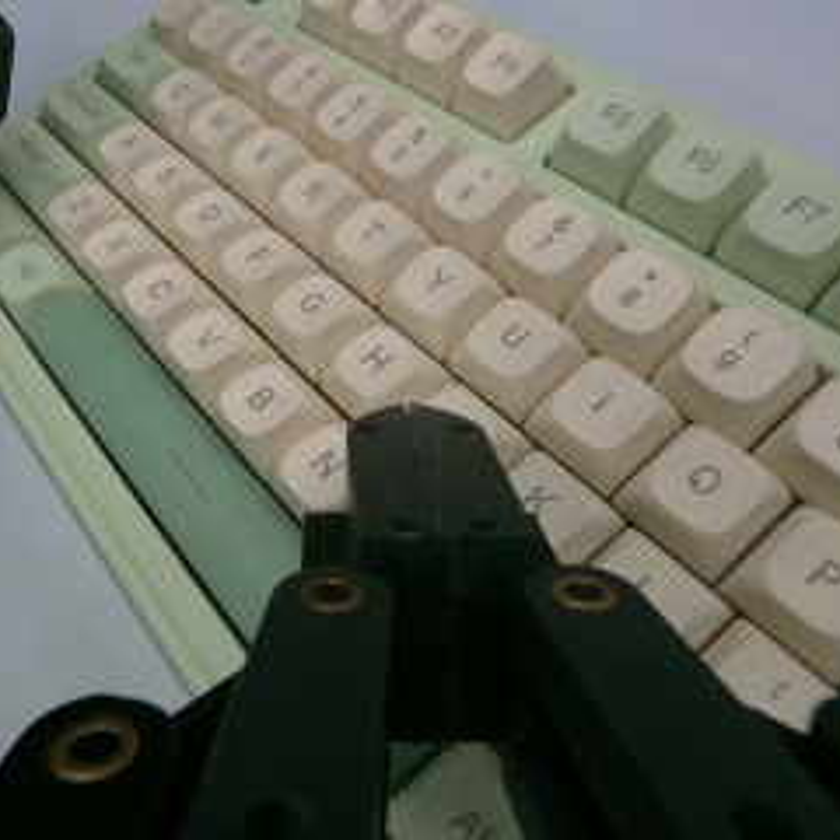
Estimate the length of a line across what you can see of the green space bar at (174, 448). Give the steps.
Physical size ≈ 1.7 cm
Edges: (130, 482), (208, 423)
Size in pixels = √((208 − 130)² + (482 − 423)²) = 98 px
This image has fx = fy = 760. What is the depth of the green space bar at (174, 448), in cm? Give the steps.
Depth = focal length × physical size / size in pixels = 760 × 1.7 / 98 = 13.2 cm
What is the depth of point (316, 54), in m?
0.188
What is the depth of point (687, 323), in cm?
12.1
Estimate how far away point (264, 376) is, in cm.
13.8
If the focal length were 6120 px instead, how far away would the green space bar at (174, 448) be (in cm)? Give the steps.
Depth = focal length × physical size / size in pixels = 6120 × 1.7 / 98 = 106.2 cm
